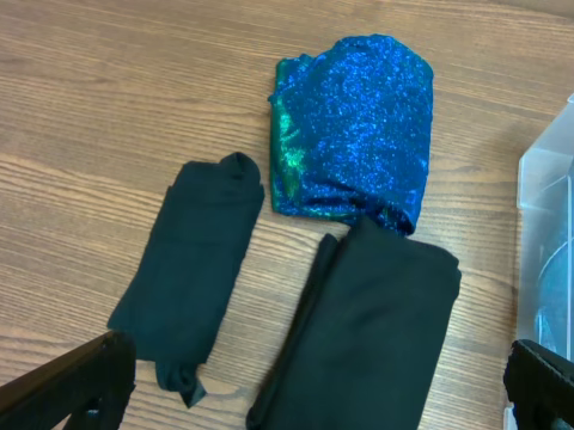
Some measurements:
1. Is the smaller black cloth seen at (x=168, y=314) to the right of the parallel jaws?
nope
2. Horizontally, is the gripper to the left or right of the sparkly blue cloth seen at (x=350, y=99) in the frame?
left
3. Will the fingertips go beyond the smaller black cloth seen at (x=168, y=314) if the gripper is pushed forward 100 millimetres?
nope
